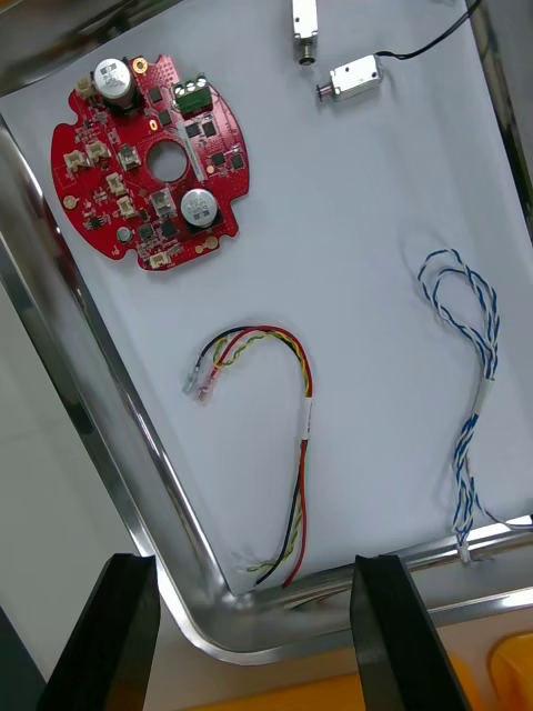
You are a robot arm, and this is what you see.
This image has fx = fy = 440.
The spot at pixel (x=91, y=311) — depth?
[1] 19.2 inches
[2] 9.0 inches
[2]
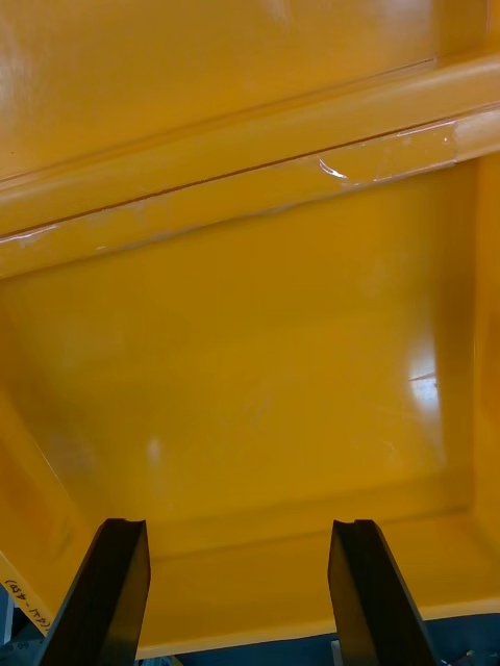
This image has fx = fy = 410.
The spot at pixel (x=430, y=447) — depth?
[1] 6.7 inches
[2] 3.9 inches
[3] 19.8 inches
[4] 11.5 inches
[4]
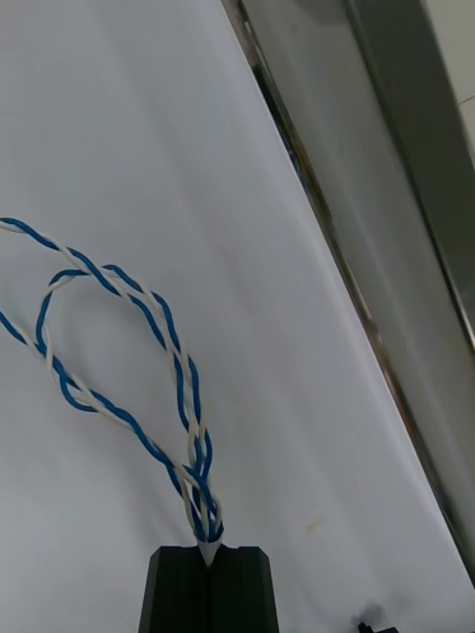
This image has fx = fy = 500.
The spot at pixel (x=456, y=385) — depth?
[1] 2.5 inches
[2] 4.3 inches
[2]
